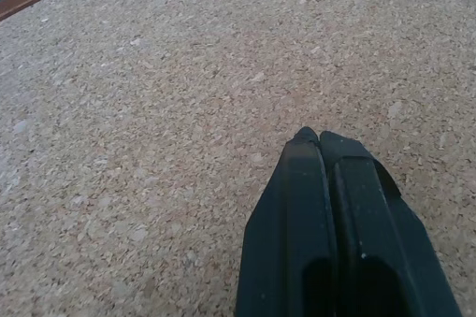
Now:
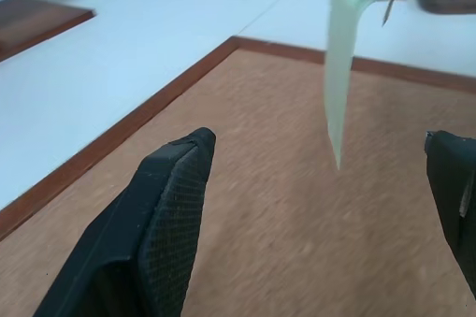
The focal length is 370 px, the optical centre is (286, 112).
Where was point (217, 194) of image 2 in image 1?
[168, 27]
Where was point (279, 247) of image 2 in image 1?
[223, 78]
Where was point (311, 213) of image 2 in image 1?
[272, 47]
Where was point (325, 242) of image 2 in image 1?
[280, 76]
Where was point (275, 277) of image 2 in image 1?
[209, 106]
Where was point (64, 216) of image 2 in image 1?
[0, 41]
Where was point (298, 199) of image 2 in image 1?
[261, 34]
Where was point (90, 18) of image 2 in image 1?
out of view
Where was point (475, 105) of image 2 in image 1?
out of view
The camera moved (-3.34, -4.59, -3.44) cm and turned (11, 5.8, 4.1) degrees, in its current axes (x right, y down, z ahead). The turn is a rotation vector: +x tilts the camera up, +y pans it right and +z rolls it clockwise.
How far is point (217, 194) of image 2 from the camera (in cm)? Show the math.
Match in image 1: (168, 27)
Lens distortion: small
With the camera's turn undone = (168, 27) rotated by (-11, -5.8, -4.1) degrees = (125, 108)
Shift in x = 125 - 217 = -92 px
Pixels from centre = 125 - 286 = -161 px
Depth = (focal length * move right - pixels from centre * move ahead) / shift = (370 * (-3.34) - (-161) * (-3.44)) / (-92) = (-1235.8 - 553.84) / (-92) = -1789.64 / (-92) = 19.5 cm
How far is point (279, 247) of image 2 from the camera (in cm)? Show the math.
Match in image 1: (223, 78)
Lens distortion: small
With the camera's turn undone = (223, 78) rotated by (-11, -5.8, -4.1) degrees = (184, 155)
Shift in x = 184 - 279 = -95 px
Pixels from centre = 184 - 286 = -102 px
Depth = (focal length * move right - pixels from centre * move ahead) / shift = (370 * (-3.34) - (-102) * (-3.44)) / (-95) = (-1235.8 - 350.88) / (-95) = -1586.68 / (-95) = 16.7 cm
